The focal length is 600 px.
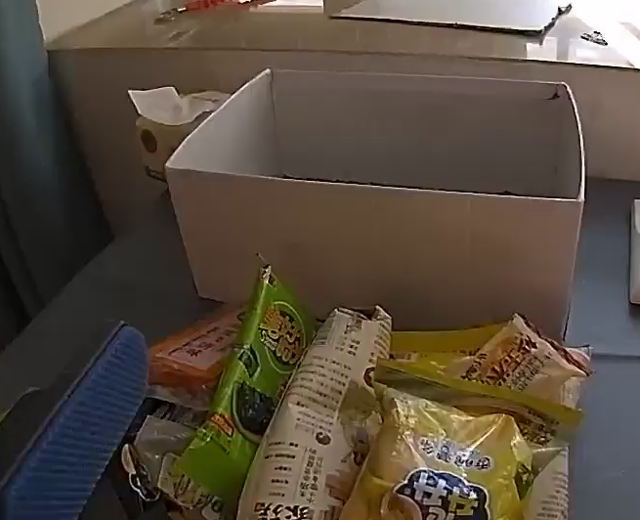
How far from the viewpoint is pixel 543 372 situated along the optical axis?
29.3 centimetres

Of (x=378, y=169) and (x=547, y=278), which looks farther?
(x=378, y=169)

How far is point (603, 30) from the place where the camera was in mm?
599

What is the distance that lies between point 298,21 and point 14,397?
568 millimetres

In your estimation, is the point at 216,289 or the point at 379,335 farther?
the point at 216,289

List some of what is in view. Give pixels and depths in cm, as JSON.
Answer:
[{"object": "seemingly near-empty white box", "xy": [383, 232], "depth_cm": 38.1}]

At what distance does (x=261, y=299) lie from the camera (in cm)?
34.3

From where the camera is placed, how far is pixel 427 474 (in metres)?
0.234

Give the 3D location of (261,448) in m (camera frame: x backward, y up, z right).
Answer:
(-0.290, -0.094, -0.030)

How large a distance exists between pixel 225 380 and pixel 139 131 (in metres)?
0.408

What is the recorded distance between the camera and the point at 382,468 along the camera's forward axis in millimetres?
242

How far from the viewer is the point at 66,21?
848mm

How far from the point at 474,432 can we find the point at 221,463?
0.121m

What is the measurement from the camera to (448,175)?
0.563 m

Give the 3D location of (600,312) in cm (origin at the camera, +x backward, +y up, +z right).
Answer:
(-41.5, -4.5, 20.6)

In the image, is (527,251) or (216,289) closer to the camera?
(527,251)

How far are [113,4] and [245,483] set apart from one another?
922 mm

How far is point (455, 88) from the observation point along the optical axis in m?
0.511
